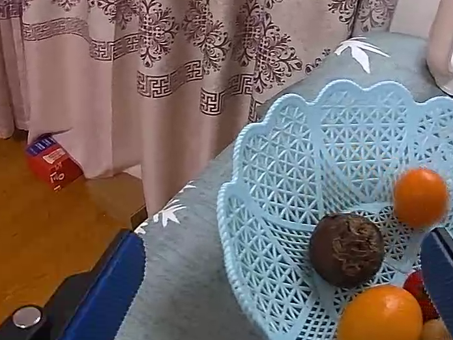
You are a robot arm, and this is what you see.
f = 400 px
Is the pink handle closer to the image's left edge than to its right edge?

no

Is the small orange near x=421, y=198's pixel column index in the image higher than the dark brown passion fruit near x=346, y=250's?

yes

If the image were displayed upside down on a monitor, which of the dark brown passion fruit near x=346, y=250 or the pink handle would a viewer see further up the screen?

the dark brown passion fruit

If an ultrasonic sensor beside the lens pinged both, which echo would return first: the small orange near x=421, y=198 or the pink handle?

the small orange

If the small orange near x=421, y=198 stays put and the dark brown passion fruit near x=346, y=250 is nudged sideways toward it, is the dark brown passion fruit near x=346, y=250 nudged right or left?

right

